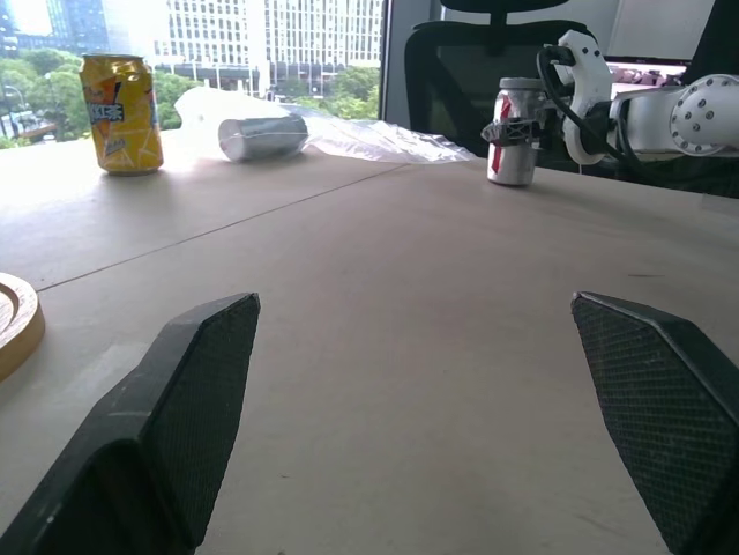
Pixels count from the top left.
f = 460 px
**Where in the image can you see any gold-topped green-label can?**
This photo doesn't show any gold-topped green-label can.

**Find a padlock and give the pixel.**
I can't tell, because I don't see any padlock.

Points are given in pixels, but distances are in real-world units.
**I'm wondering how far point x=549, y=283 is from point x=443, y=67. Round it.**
Between point x=443, y=67 and point x=549, y=283, the distance is 77 cm.

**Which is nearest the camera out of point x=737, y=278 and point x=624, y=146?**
The nearer to the camera, of point x=737, y=278 and point x=624, y=146, is point x=737, y=278.

